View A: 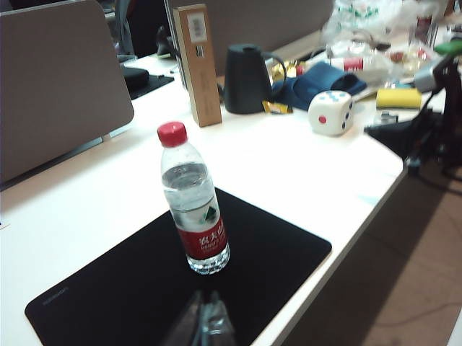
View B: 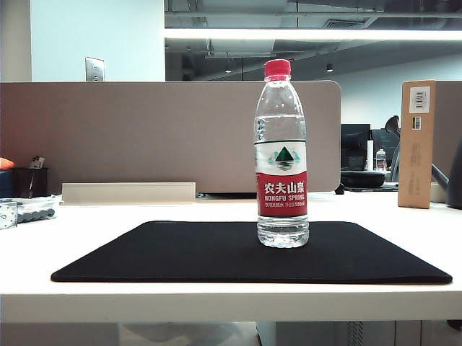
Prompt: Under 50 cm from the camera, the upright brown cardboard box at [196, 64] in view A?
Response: No

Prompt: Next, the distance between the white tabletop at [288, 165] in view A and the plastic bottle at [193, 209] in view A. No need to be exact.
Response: 33 cm

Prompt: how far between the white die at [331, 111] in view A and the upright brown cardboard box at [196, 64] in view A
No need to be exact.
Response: 35 cm

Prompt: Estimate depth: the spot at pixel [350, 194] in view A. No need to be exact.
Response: 58 cm

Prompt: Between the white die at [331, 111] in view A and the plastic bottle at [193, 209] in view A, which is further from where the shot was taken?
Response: The white die

